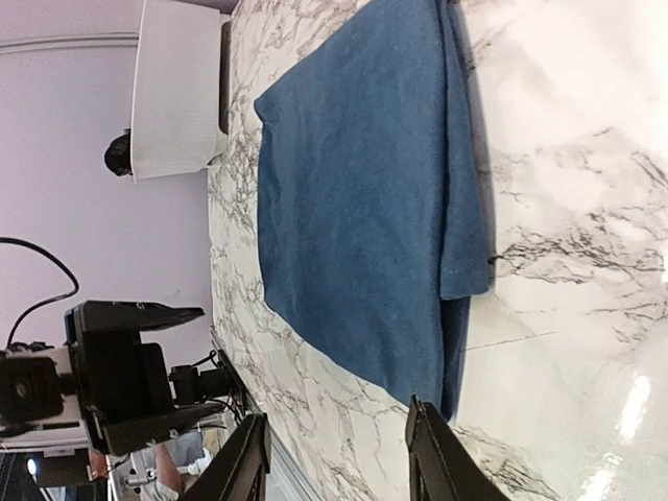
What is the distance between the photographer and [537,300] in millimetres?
139

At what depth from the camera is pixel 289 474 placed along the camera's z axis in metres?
0.451

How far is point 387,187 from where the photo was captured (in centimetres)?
19.8

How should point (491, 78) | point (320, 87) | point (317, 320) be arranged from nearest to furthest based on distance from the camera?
point (491, 78)
point (320, 87)
point (317, 320)

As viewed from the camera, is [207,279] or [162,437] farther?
[207,279]

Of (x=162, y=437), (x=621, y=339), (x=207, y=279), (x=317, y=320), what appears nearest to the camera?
(x=621, y=339)

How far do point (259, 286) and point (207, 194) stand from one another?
0.451 meters

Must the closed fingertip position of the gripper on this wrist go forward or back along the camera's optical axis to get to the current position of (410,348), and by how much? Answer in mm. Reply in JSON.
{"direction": "forward", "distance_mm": 92}

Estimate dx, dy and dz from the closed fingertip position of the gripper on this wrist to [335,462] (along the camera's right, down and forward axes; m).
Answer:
(0.009, 0.165, 0.226)

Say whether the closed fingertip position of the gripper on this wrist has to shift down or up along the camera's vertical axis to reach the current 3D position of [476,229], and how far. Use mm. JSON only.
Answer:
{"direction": "up", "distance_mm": 61}

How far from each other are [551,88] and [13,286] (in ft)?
3.211

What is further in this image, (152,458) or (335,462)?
(152,458)

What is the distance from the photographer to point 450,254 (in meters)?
0.163

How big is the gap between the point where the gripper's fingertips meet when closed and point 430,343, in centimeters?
9.4

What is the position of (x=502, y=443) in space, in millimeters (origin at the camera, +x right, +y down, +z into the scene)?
(92, 101, 152)

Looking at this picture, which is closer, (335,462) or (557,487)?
(557,487)

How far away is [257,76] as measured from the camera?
44.6cm

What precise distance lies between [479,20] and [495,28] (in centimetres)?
1.2

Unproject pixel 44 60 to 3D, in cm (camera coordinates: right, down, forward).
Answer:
(-67.8, -45.4, 60.0)

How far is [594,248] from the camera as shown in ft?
0.371

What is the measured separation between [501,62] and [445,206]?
3.01 inches

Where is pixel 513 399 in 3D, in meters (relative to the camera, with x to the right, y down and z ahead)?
(0.091, 0.074, 0.148)

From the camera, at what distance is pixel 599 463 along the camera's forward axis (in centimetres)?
10.3

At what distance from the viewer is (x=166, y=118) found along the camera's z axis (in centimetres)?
52.7

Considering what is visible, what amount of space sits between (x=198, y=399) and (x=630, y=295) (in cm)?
72.9

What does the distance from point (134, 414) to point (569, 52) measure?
0.311 metres

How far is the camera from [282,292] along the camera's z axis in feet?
1.149
